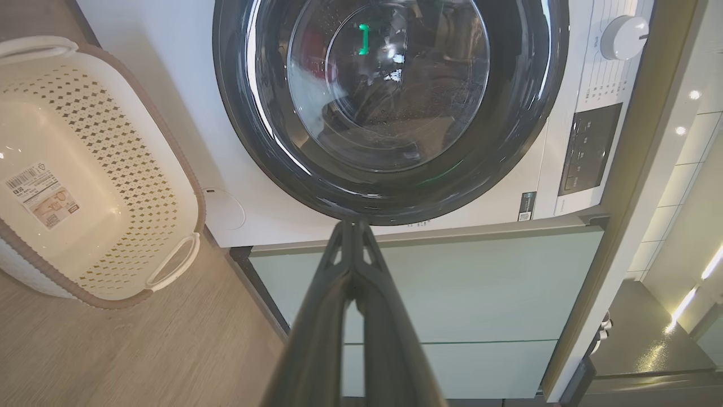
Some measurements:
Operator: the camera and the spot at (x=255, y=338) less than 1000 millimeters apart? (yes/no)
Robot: Yes
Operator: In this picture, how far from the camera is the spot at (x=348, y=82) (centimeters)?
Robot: 44.1
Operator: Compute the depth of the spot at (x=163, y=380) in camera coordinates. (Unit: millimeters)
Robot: 503
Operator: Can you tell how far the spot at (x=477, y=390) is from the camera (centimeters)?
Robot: 95.1
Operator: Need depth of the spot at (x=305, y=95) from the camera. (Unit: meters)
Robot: 0.454
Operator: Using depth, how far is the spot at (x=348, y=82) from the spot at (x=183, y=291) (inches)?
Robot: 21.3
